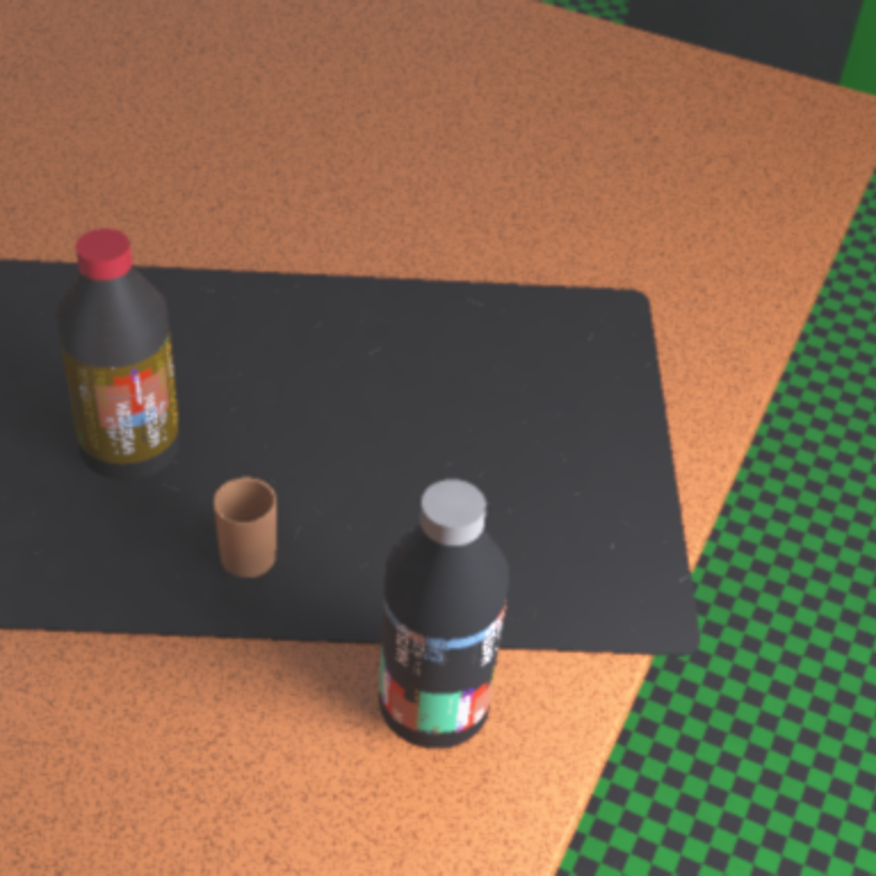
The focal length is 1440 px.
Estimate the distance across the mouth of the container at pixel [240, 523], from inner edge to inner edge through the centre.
Approximately 3 cm.
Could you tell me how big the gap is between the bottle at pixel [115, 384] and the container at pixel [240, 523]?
Approximately 7 cm.
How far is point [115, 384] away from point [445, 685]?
Approximately 27 cm.
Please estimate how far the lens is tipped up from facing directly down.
Approximately 45 degrees.
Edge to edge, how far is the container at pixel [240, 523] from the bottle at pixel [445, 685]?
Approximately 10 cm.
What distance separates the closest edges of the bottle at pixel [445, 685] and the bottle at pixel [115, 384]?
Approximately 21 cm.
